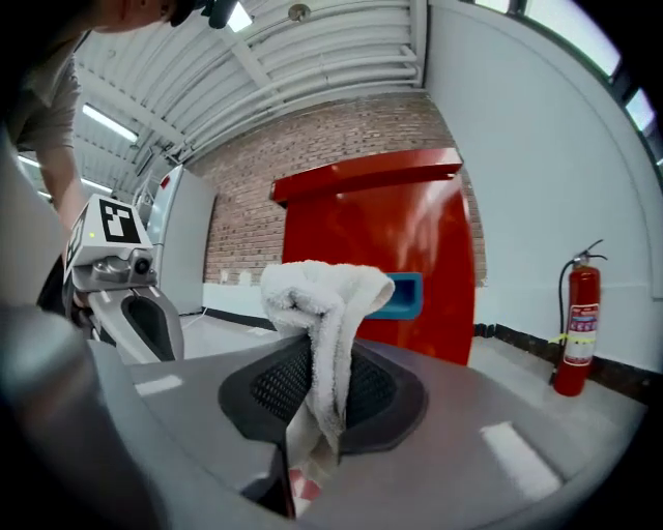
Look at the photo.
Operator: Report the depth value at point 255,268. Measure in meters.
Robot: 1.37
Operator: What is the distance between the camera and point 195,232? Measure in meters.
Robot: 1.39
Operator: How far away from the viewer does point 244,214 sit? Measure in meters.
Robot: 1.50
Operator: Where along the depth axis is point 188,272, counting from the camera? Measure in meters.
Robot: 1.30
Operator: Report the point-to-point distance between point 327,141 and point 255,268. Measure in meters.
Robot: 1.43
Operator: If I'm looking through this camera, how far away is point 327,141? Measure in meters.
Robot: 1.35
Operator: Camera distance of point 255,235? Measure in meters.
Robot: 1.42
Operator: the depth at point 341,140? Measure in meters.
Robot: 1.31
